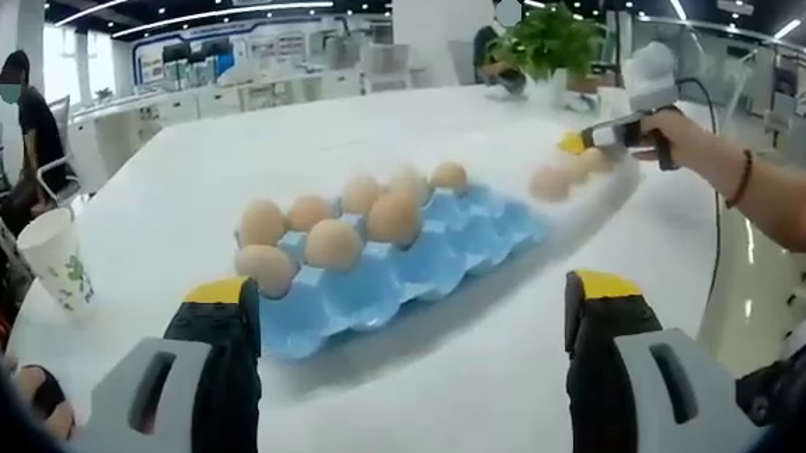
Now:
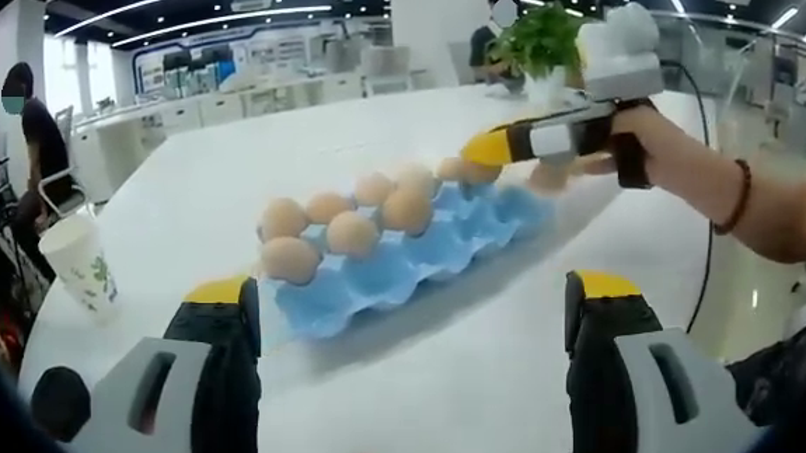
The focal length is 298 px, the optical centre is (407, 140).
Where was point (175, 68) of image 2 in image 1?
[175, 60]
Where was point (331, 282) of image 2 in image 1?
[308, 297]
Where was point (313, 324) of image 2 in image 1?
[288, 341]
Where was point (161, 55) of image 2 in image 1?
[161, 47]
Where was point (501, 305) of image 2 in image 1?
[494, 326]
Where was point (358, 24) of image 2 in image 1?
[359, 21]
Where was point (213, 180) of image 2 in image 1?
[201, 176]
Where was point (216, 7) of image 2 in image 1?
[217, 0]
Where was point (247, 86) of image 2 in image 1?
[245, 80]
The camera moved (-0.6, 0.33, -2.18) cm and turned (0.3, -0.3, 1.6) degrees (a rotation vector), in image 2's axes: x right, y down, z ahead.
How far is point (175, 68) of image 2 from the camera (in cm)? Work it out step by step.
Match in image 1: (175, 60)
Lens distortion: too large to triangulate
Depth by eye ≈ 417.1 cm
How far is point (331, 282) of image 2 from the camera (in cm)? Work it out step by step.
Match in image 1: (308, 297)
Lens distortion: too large to triangulate
Depth by eye ≈ 17.5 cm
